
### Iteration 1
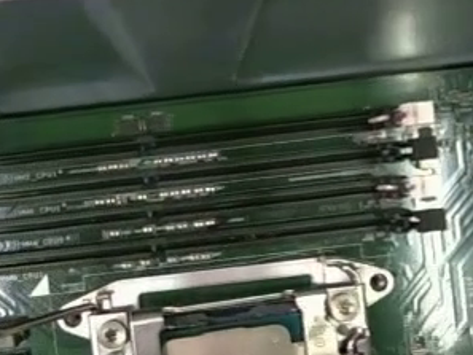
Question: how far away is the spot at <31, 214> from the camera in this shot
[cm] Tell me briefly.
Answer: Estimated at 19.1 cm.


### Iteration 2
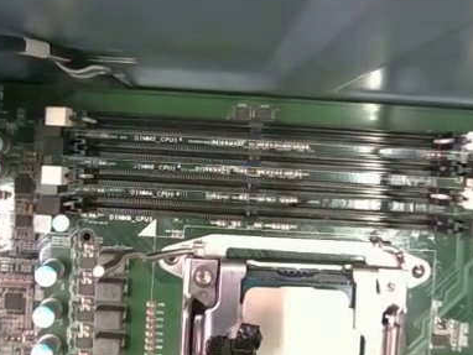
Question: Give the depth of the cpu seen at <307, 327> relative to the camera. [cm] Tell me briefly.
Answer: That's 18.3 cm.

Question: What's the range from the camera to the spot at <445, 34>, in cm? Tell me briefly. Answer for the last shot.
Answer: About 10.7 cm from the camera.

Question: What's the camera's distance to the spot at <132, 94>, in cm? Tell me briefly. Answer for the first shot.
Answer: 18.2 cm or so.

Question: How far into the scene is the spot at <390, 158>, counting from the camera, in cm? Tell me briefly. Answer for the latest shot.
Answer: It's about 19.0 cm away.

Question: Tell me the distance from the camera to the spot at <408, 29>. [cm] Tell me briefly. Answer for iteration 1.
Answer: Close to 13.9 cm.

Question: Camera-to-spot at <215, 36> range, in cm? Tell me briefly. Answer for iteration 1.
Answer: Depth: 12.0 cm.

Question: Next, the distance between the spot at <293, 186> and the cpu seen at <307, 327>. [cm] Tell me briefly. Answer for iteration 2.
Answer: Just about 5.2 cm.

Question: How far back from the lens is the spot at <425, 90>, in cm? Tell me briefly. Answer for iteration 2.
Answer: Roughly 17.3 cm from the viewpoint.

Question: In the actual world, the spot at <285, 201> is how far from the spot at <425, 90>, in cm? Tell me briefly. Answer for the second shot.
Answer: My estimate is 6.3 cm.

